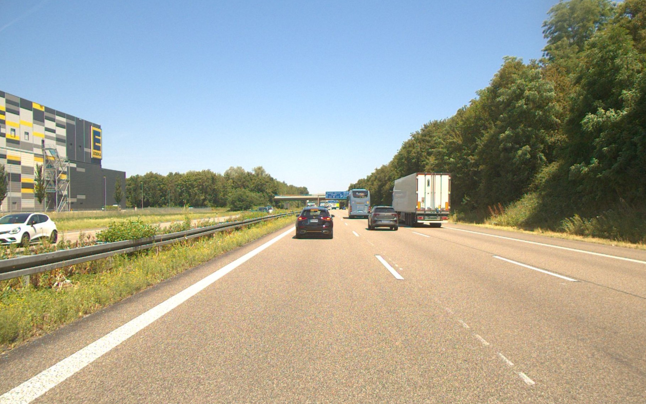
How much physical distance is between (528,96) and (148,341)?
157 feet

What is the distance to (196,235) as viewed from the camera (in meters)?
21.4

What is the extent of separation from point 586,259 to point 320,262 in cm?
817

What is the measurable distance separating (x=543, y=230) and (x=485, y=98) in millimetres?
35859

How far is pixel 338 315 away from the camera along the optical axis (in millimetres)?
8216

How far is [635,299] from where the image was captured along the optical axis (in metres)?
9.73

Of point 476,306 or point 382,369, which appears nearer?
point 382,369

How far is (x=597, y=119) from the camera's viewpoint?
107 ft

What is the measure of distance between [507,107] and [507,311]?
4681cm

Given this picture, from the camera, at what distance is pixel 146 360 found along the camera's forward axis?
5.80m

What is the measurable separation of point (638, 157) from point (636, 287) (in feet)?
77.7

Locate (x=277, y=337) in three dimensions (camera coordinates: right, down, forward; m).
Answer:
(-0.54, 1.55, 6.93)

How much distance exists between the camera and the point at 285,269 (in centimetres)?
1412

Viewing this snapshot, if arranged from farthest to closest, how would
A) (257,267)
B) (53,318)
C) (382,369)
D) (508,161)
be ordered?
(508,161)
(257,267)
(53,318)
(382,369)

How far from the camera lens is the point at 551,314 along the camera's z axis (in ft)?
27.5

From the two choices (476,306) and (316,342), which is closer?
(316,342)

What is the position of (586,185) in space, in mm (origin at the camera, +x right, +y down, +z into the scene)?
(16120, -933, 34871)

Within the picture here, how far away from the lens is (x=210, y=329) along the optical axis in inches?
291

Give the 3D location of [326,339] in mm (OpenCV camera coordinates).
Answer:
(36, 1547, 6796)

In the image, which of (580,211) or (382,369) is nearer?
(382,369)

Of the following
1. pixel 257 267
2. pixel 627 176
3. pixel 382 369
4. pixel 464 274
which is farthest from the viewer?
pixel 627 176

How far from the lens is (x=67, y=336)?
678 cm

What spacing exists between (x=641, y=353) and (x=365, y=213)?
64783 millimetres
